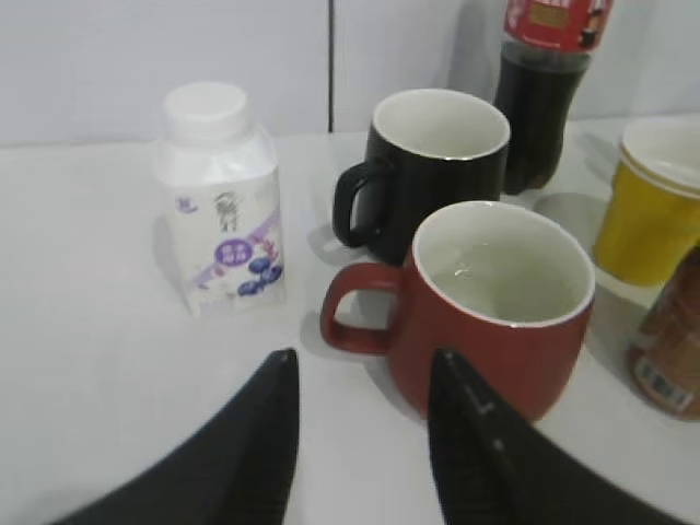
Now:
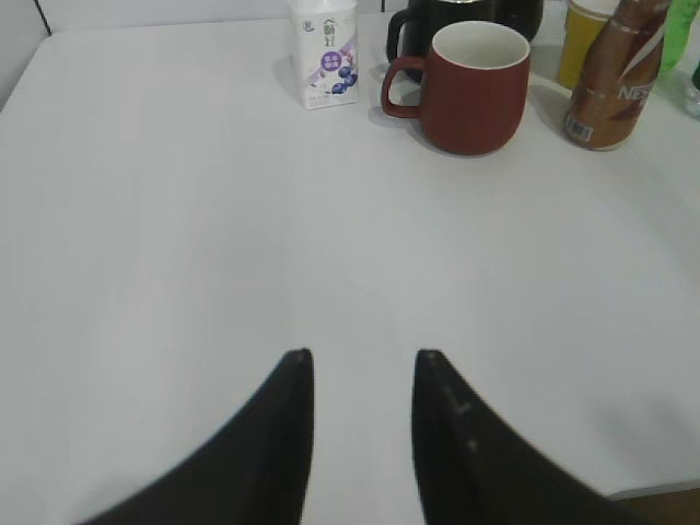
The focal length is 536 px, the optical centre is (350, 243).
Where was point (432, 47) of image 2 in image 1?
[413, 258]
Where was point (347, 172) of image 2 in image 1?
hidden
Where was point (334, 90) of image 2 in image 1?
[242, 290]
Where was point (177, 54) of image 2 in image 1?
[3, 200]
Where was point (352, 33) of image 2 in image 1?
[270, 209]
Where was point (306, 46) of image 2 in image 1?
[186, 234]
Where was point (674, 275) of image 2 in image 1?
out of view
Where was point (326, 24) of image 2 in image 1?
[221, 200]
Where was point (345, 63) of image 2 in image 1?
[259, 254]
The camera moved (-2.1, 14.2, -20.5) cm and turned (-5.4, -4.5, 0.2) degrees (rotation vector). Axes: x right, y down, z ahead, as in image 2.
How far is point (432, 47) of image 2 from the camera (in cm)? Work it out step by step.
Match in image 1: (413, 258)
Lens distortion: small
Without the rotation = (413, 258) rotated by (5.4, 4.5, -0.2) degrees = (456, 207)
Parallax in y = 207 - 47 = 160 px
Pixels from centre = 207 - 243 = -36 px
Depth = (focal length * move down - pixels from centre * move ahead) / parallax = (536 * 14.2 - (-36) * (-20.5)) / 160 = (7611.2 - 738) / 160 = 6873.2 / 160 = 43.0 cm
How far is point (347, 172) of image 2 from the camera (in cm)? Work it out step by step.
Match in image 1: hidden, so can't triangulate
Depth ~ 45.3 cm
